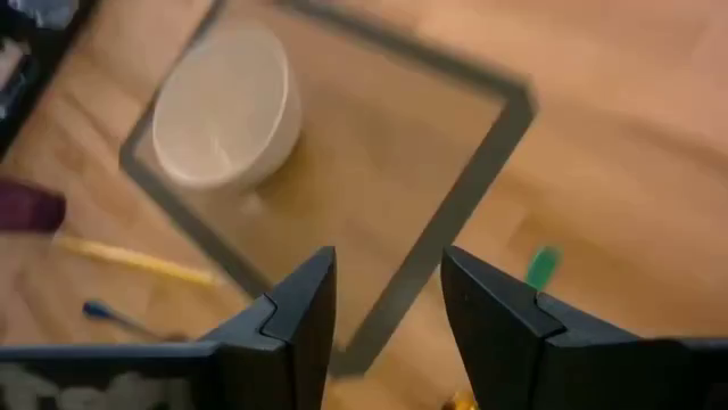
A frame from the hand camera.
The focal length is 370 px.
what depth is the point at (x=198, y=276) at
Give it in cm. No need to be exact. Just the number. 38
what depth is the point at (x=582, y=261) at
Give it in cm. No need to be exact. Just the number. 26
what depth is the point at (x=93, y=187) at
Give it in cm. No need to be exact. Just the number. 48
what depth is the point at (x=598, y=177) at
Give it in cm. No need to be exact. Just the number. 26
